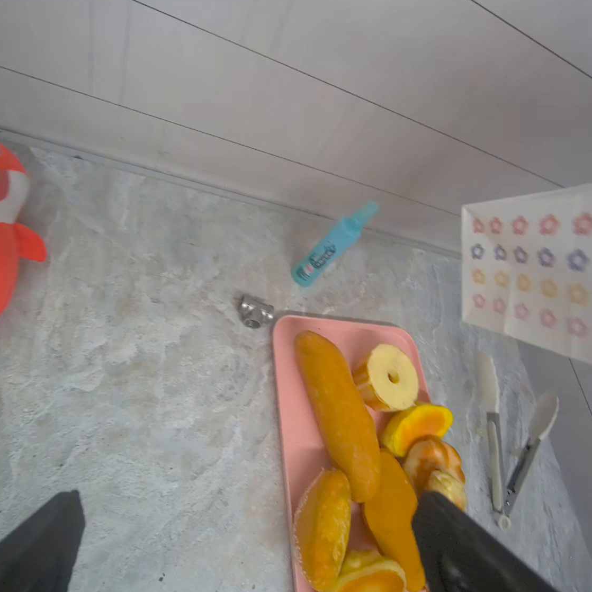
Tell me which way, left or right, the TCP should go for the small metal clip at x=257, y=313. right
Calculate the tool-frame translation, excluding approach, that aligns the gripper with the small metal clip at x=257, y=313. 1.5 centimeters right and 14.6 centimeters down
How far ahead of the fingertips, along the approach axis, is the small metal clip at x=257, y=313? 37.6 centimeters
